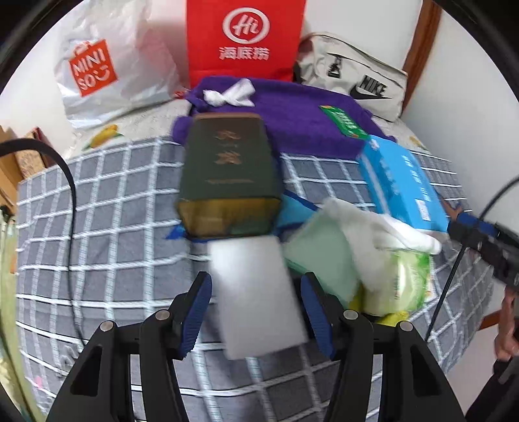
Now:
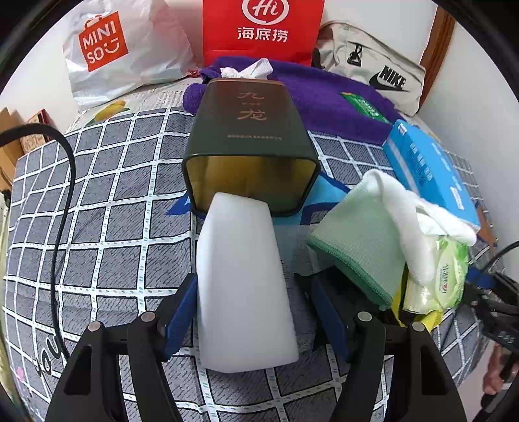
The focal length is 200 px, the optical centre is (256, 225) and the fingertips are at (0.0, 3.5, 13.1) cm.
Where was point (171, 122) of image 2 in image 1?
[162, 152]
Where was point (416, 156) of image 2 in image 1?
[385, 172]
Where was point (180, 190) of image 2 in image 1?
[175, 218]
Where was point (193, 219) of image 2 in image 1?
[188, 243]
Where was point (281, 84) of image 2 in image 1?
[257, 117]
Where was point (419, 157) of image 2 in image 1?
[388, 173]
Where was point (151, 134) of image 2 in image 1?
[145, 164]
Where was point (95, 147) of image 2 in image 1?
[95, 176]
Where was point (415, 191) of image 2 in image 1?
[384, 203]
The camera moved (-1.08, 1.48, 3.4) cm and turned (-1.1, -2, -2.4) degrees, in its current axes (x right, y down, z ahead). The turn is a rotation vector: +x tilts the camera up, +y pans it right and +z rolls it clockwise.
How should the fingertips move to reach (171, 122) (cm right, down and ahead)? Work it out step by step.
Same point in image 1: (162, 152)
Lens distortion: too large to triangulate
Depth by eye ~ 18.6 cm
Right of the camera ~ -9.4 cm
Down from the camera ~ -11.5 cm
Offset = (right, down, depth) - fingertips = (-9.4, -11.5, 18.6) - (0.0, 3.5, 13.1) = (-9.4, -15.0, 5.5) cm
Between the fingers? no
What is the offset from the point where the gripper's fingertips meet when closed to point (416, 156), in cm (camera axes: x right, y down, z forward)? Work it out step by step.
Same point in image 1: (385, 172)
Lens distortion: too large to triangulate
Depth by eye ~ 15.9 cm
Right of the camera ~ 17.9 cm
Down from the camera ~ -7.7 cm
Offset = (right, down, depth) - fingertips = (17.9, -7.7, 15.9) - (0.0, 3.5, 13.1) = (17.9, -11.2, 2.8) cm
Between the fingers? no
